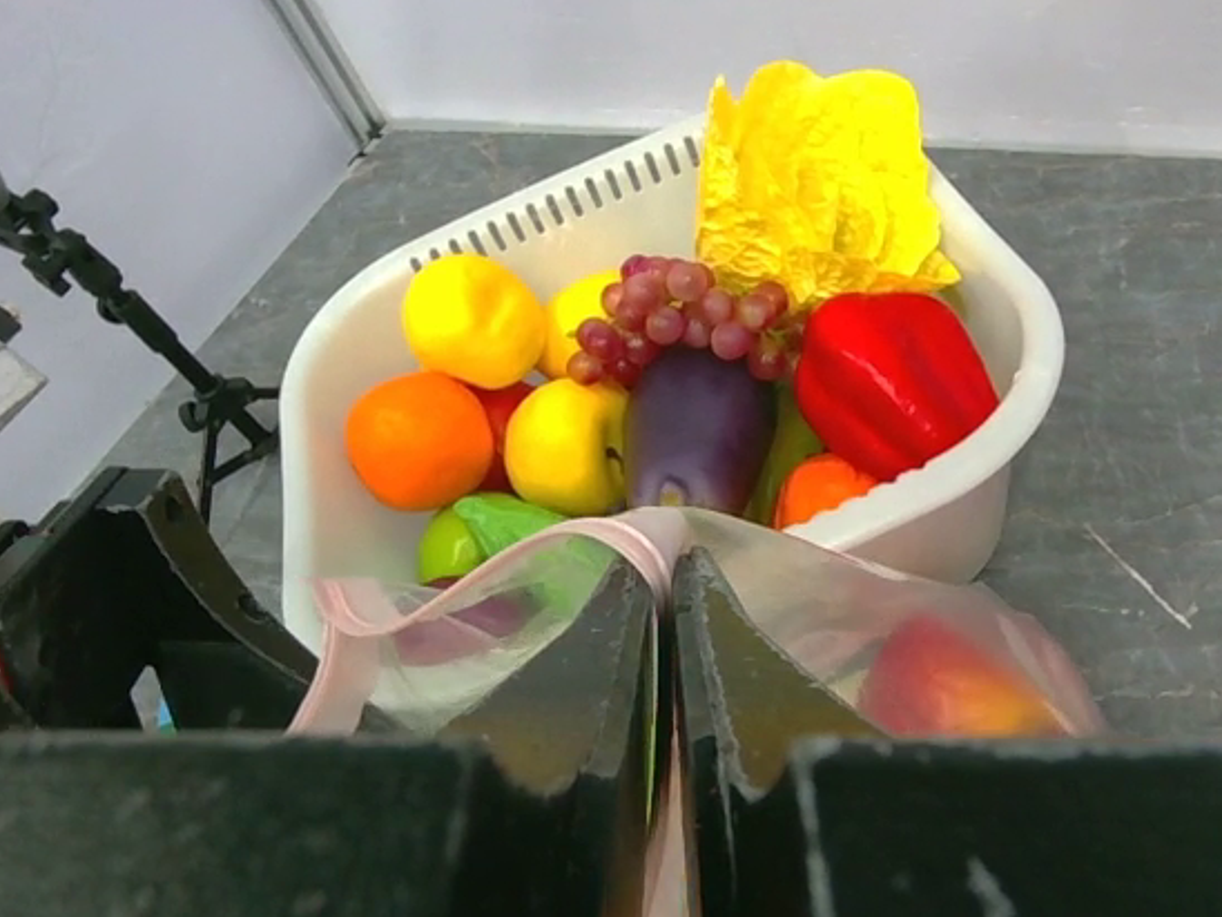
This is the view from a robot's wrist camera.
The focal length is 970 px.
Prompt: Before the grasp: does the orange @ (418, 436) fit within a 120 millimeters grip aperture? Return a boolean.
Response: True

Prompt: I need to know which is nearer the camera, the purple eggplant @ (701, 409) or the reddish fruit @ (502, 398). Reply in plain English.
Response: The purple eggplant sits closer.

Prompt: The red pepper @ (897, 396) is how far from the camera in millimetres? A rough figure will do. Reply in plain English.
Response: Approximately 384 millimeters.

